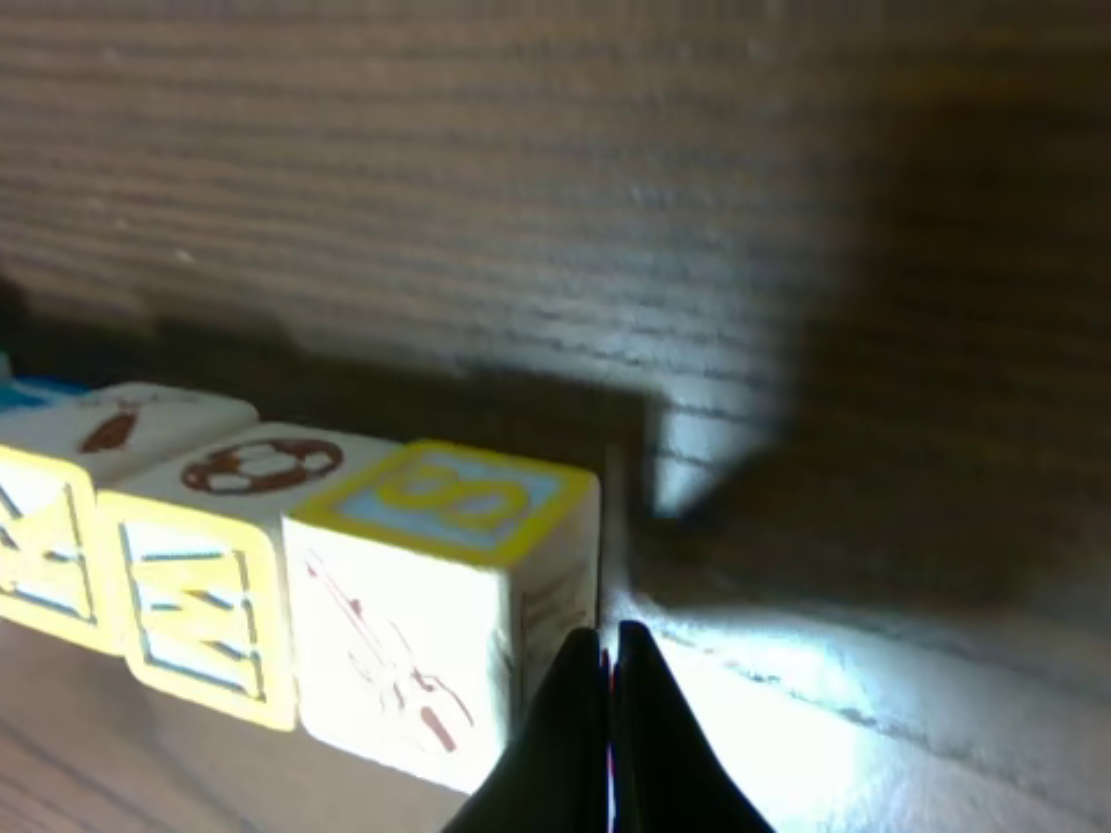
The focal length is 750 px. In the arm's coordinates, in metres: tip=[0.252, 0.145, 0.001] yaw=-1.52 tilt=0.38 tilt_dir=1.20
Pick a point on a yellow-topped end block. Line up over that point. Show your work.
Yellow-topped end block: pixel (450, 521)
Going straight down, the gripper lands at: (630, 628)
Offset right in the image ~ -0.015 m
Offset up in the image ~ 0.024 m
Image right, in the arm's axes = (cos(yaw), sin(yaw)) = (cos(-1.52), sin(-1.52)) = (0.051, -0.999)
Image up, in the arm's axes = (-sin(yaw), cos(yaw)) = (0.999, 0.051)
Move = offset right * image right + offset up * image up = -0.015 * (0.051, -0.999) + 0.024 * (0.999, 0.051) = (0.023, 0.016) m
Goal = tip + move = (0.252, 0.145) + (0.023, 0.016) = (0.275, 0.161) m
Distance to move = sqrt(0.023**2 + 0.016**2) = 0.028 m
Lined up to begin with (within 0.02 m)? 0.028 >= 0.02, so no
